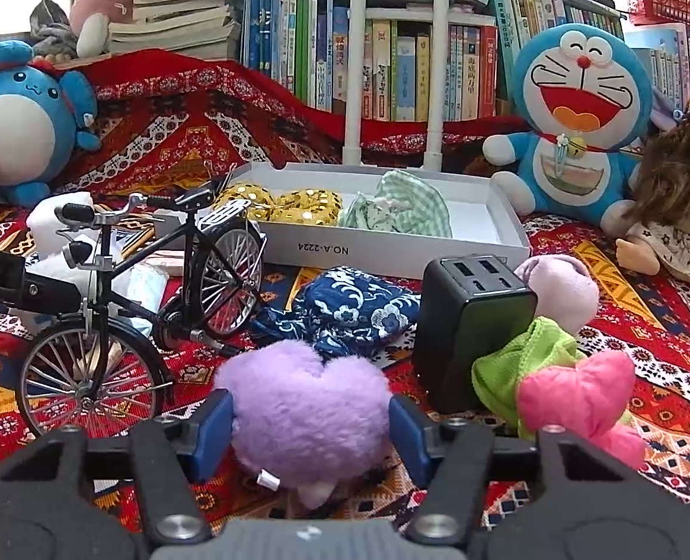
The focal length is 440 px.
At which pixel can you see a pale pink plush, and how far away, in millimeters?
(559, 290), 235 millimeters

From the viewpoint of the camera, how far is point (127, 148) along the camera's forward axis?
567 mm

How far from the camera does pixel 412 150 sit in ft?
1.887

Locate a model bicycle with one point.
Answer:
(137, 300)

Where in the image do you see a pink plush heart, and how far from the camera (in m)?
[577,395], 0.128 m

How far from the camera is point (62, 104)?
491 millimetres

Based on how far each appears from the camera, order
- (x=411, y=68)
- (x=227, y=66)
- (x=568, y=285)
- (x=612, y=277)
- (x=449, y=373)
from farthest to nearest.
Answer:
(x=411, y=68) → (x=227, y=66) → (x=612, y=277) → (x=568, y=285) → (x=449, y=373)

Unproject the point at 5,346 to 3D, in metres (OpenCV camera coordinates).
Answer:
(-0.220, 0.042, 0.223)

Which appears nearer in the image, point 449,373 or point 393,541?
point 393,541

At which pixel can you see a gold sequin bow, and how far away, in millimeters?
(280, 200), 367 millimeters

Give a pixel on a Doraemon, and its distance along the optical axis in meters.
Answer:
[577, 119], 0.416 meters

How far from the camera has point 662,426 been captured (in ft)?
0.618

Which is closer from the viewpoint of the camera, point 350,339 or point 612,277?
point 350,339

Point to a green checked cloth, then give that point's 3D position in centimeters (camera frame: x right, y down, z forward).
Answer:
[398,205], at (4.0, -5.5, 32.5)

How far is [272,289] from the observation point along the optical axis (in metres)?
0.305

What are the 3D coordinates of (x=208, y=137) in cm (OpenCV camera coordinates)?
(-18.2, -19.5, 55.8)

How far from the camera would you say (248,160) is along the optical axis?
1.866ft

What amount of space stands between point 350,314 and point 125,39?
1.815 ft

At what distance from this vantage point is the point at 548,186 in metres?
0.474

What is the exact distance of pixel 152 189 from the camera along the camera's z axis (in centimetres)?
53.4

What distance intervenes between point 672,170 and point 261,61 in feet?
1.707

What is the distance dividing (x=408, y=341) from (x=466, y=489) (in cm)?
18.2

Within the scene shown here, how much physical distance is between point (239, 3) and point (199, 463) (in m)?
0.607
